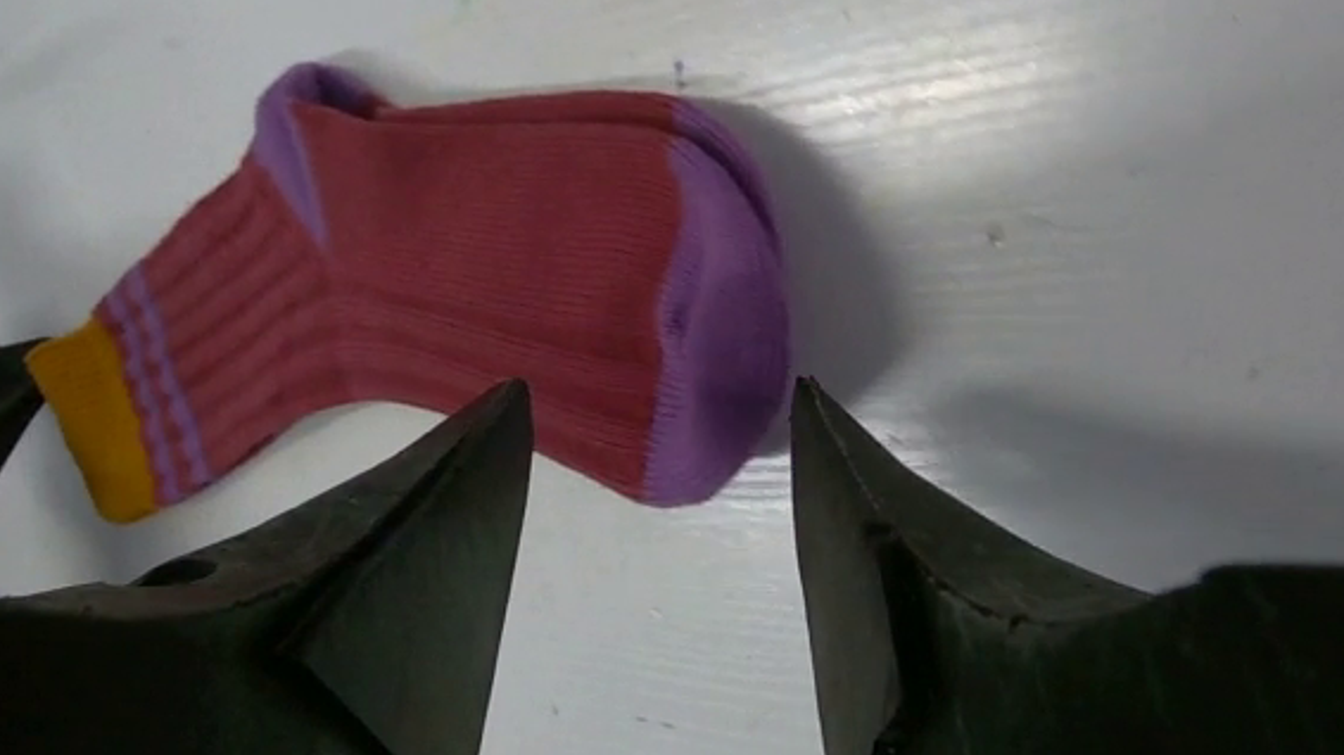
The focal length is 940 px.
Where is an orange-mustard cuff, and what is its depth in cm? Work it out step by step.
Location: (79, 369)
Edges: (62, 338), (147, 513)
Apparent size = √((147 − 62)² + (513 − 338)²) = 195 px
Real size ≈ 7.3 cm
Depth = focal length × real size ÷ apparent size = 940 × 7.3 ÷ 195 = 35.2 cm
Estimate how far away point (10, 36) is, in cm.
38.8
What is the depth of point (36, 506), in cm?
42.1
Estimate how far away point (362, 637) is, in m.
0.077
